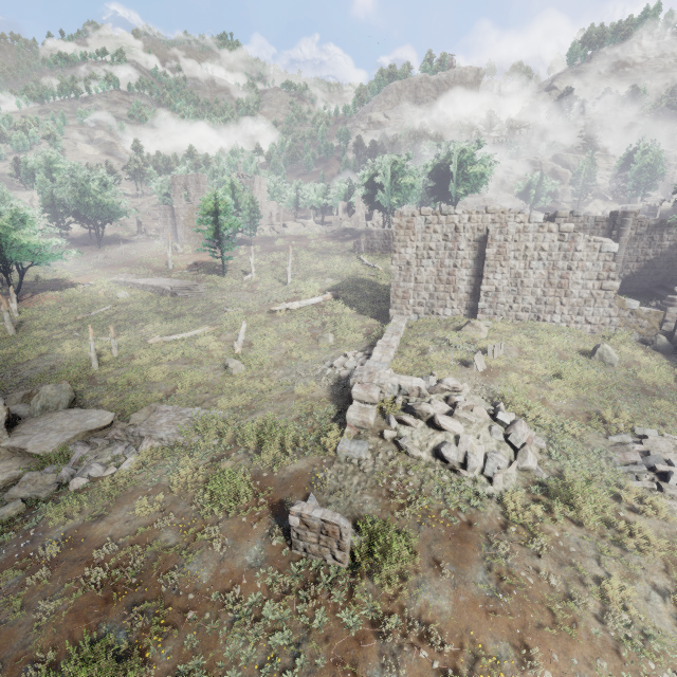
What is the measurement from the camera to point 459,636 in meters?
6.31

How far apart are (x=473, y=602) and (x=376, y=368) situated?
24.4ft

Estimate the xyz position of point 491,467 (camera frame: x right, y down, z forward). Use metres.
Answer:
(4.19, 3.52, 9.28)

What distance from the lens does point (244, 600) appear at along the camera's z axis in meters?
6.80

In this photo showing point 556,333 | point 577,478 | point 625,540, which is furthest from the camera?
point 556,333

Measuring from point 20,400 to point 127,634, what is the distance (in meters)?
13.2

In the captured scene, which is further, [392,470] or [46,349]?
[46,349]

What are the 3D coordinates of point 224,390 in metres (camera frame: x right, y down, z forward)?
(-5.13, 2.36, 15.28)

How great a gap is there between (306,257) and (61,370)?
28.2 meters

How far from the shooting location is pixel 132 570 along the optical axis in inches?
278

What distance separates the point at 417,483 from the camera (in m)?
9.02

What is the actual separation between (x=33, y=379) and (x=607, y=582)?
80.2 feet

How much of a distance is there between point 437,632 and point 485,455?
4604 millimetres

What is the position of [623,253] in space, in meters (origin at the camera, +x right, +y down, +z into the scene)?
(20.30, -6.07, 24.11)

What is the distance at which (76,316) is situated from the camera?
29.2 metres

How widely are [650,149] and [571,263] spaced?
72.2 metres

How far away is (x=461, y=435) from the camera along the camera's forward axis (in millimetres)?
9719

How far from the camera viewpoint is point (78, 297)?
34938 mm

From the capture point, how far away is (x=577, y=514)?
8508 millimetres

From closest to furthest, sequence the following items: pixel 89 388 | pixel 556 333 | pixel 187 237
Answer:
pixel 89 388 < pixel 556 333 < pixel 187 237

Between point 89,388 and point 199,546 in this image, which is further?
point 89,388

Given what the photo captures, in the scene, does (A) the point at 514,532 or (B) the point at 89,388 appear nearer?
(A) the point at 514,532

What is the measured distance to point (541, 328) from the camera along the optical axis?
18141 millimetres
